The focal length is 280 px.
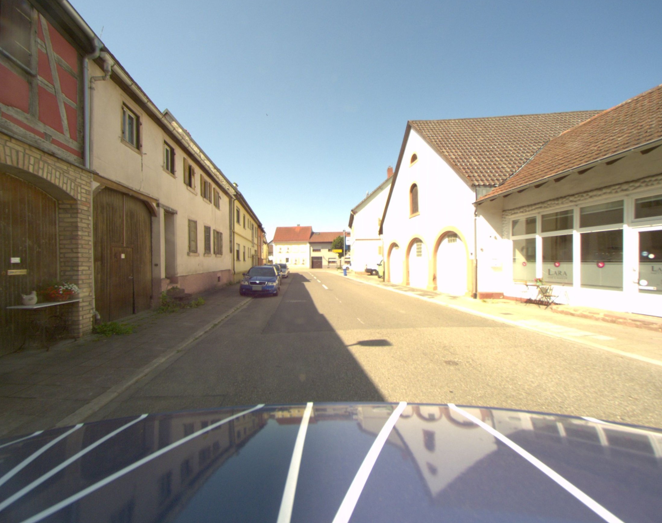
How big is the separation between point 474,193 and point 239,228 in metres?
17.2

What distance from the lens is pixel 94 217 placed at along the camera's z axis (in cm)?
595

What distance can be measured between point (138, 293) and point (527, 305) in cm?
1295

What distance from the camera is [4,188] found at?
3966 mm

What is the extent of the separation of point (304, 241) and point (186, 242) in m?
61.5

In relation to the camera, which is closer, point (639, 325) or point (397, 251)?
point (639, 325)

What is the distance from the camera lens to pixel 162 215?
8.96 m

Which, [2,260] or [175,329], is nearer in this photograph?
[2,260]

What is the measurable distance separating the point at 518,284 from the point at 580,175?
4672 millimetres

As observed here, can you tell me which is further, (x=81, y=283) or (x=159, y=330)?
(x=159, y=330)

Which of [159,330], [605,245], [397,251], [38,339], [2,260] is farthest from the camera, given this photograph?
[397,251]

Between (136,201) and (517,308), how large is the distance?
1263 cm

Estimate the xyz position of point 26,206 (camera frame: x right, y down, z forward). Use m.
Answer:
(-5.23, -0.94, 4.34)

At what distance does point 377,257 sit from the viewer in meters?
33.4

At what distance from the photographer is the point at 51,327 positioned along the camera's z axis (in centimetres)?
467

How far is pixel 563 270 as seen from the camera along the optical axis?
918 cm

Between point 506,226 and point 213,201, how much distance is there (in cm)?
1403

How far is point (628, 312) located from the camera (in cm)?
749

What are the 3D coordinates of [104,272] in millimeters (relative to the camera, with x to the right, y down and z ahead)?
(-5528, 276, 6264)

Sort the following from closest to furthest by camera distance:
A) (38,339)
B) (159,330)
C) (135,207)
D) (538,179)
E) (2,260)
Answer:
1. (2,260)
2. (38,339)
3. (159,330)
4. (135,207)
5. (538,179)

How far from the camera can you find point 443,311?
973 centimetres

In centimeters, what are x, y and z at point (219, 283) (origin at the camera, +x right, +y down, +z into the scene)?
(-676, 132, 1601)

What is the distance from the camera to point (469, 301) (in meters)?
11.7
